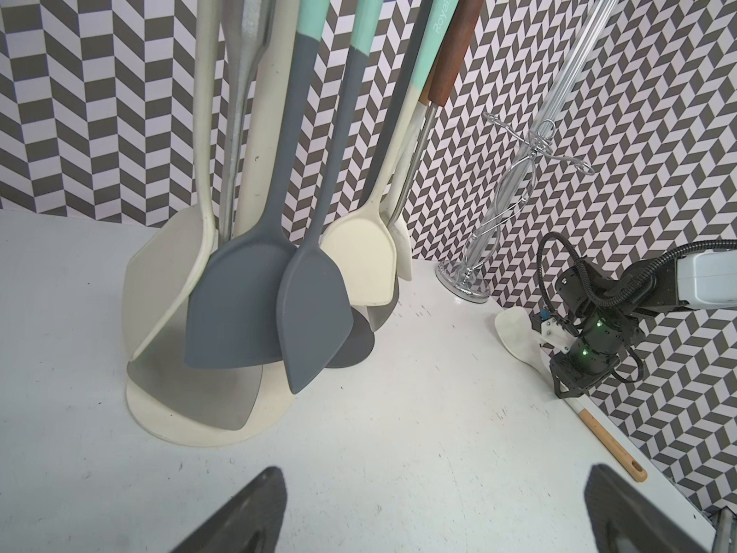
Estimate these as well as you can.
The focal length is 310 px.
Question: How distant is the point at (668,81) from the point at (141,500)? Give it in mm. Roughly is fine. Write numbers in words.
Answer: nine hundred twenty-six millimetres

Question: Tell me the distance from the viewpoint to the point at (661,461). Give it in mm. Roughly is fine. Write numbers in words.
Answer: four hundred ninety-two millimetres

Question: Quick one: the point at (141,500) or the point at (592,218), which is farther out from the camera?
Answer: the point at (592,218)

